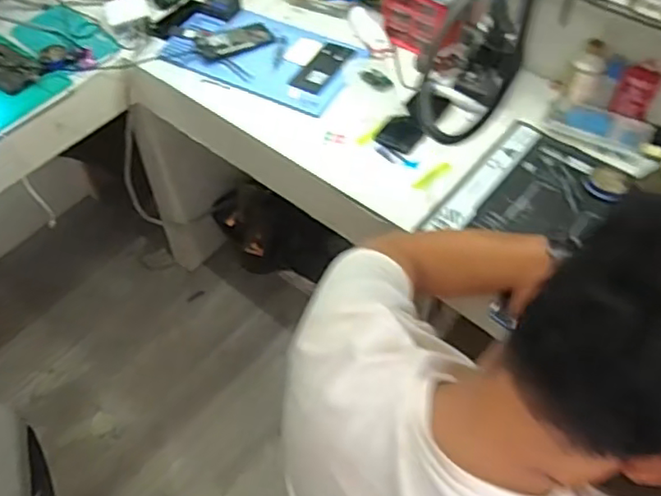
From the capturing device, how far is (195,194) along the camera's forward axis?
1612 millimetres

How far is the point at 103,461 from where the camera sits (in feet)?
4.879

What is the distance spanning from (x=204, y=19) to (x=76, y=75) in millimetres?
295

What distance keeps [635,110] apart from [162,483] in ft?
4.270

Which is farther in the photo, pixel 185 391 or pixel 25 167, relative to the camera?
pixel 185 391

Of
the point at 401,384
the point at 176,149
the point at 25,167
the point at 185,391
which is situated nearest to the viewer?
the point at 401,384

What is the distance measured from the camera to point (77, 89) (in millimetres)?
1185

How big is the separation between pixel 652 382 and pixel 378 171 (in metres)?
0.664

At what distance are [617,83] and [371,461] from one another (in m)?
0.884

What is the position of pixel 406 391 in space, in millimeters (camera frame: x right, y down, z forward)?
(67, 128, 553)

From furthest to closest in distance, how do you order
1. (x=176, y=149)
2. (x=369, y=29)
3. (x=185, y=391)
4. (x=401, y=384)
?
(x=185, y=391) → (x=176, y=149) → (x=369, y=29) → (x=401, y=384)

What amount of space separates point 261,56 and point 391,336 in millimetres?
812

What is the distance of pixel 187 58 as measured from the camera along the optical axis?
1.207 m

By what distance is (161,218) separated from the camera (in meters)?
1.619

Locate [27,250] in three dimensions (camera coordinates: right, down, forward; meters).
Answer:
(-0.958, 0.007, 1.878)

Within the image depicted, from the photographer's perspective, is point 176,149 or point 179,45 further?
point 176,149

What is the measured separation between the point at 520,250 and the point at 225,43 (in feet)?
2.404

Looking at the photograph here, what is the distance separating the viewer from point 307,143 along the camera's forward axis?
3.534ft

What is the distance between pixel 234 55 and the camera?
1225 millimetres

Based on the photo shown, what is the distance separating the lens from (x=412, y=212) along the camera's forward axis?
0.998 m

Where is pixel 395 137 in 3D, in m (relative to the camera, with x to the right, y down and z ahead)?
(0.117, -0.204, 1.140)

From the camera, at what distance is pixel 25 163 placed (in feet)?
3.820
